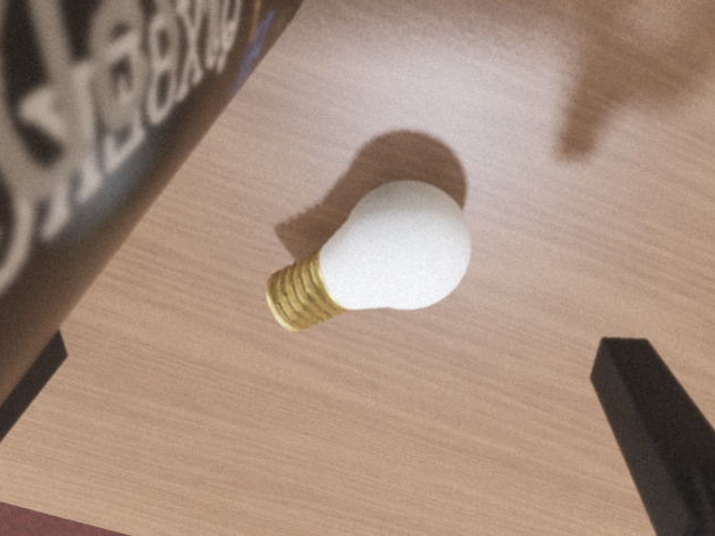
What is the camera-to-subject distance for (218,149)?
137 millimetres

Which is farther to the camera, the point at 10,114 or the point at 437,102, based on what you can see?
the point at 437,102

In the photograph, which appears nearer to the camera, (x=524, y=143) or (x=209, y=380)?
(x=524, y=143)

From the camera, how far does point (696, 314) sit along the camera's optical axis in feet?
0.499

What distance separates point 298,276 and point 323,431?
0.277ft

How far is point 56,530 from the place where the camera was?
2.173 meters

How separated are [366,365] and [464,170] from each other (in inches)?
2.87

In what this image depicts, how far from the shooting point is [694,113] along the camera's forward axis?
0.119 meters

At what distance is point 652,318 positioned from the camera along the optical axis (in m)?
0.155

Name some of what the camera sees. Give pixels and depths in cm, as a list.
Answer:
- bulb (378, 258): 11.8 cm

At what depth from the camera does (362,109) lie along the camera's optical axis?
12.7cm

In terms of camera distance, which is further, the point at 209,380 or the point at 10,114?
the point at 209,380

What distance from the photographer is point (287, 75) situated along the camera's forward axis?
12.4 centimetres

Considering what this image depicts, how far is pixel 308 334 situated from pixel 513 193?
7.4 centimetres

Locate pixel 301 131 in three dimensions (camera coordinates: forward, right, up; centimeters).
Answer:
(13.2, -1.3, 3.2)

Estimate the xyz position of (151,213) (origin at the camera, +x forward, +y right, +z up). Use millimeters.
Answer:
(151, -54, 14)

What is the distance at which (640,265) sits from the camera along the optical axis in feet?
0.473

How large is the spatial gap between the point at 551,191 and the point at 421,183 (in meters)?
0.034
